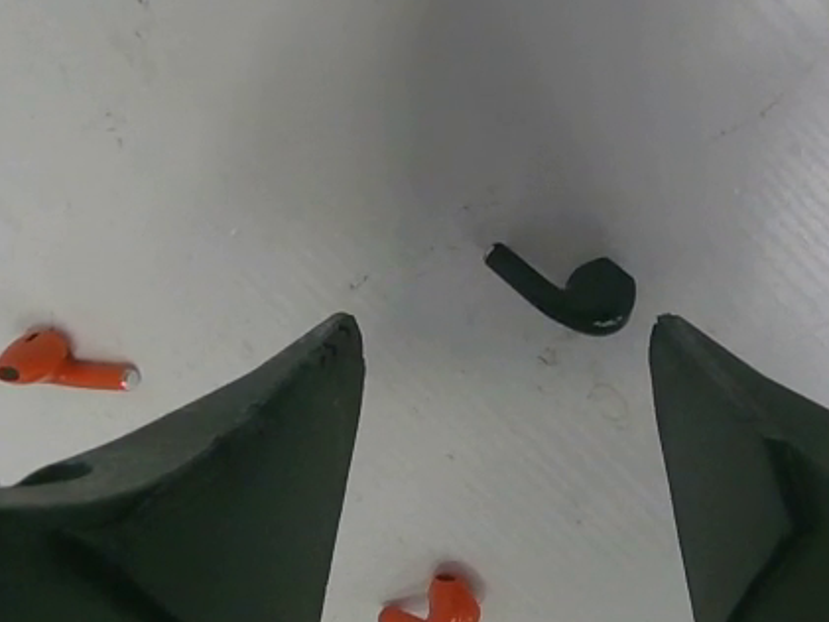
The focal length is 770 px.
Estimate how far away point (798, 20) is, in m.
0.14
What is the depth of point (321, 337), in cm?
12.9
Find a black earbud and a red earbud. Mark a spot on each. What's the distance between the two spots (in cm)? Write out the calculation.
Black earbud: at (593, 304), depth ≈ 16.2 cm
Red earbud: at (453, 601), depth ≈ 20.2 cm
Offset in the image plane ≈ 8.9 cm
Depth offset = 20.2 - 16.2 = 4.0 cm
Distance = sqrt(offset in the image plane^2 + depth offset^2) = sqrt(8.9^2 + 4.0^2) = 9.8 cm
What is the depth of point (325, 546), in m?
0.11
